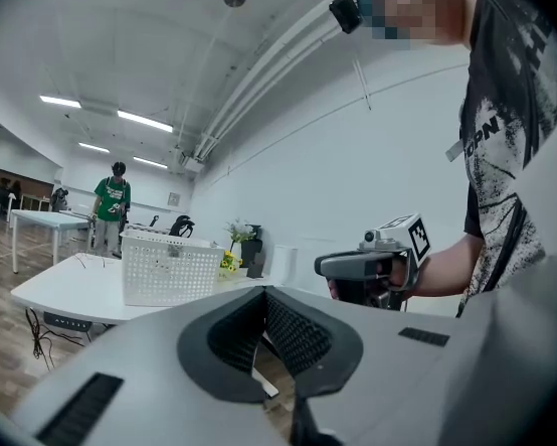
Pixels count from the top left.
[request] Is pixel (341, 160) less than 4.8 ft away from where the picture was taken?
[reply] Yes
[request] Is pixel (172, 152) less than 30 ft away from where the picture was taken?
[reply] Yes
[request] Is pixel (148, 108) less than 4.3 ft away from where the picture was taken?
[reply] No
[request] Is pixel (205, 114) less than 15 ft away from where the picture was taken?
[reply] Yes
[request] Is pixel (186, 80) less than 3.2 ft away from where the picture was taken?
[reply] No
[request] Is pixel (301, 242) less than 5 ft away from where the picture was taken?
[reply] Yes
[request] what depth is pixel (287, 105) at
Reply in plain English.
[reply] It's 5.5 ft away.
